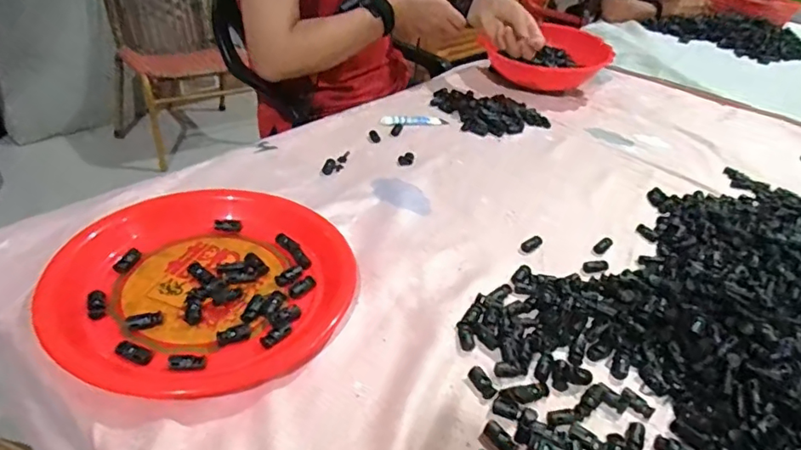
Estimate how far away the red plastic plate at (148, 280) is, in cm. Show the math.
Endpoints: (32, 323), (358, 270)
Actual span ≈ 31.1 cm
Span in the image = √((358 − 32)² + (323 − 270)²) = 330 px
Focal length ≈ 530 px
Distance = focal length × actual span ÷ span in the image = 530 × 31.1 ÷ 330 = 49.9 cm
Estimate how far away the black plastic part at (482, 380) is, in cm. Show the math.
Endpoints: (471, 368), (493, 397)
Actual span ≈ 3.0 cm
Span in the image = √((493 − 471)² + (397 − 368)²) = 36 px
Distance = focal length × actual span ÷ span in the image = 530 × 3.0 ÷ 36 = 44.2 cm
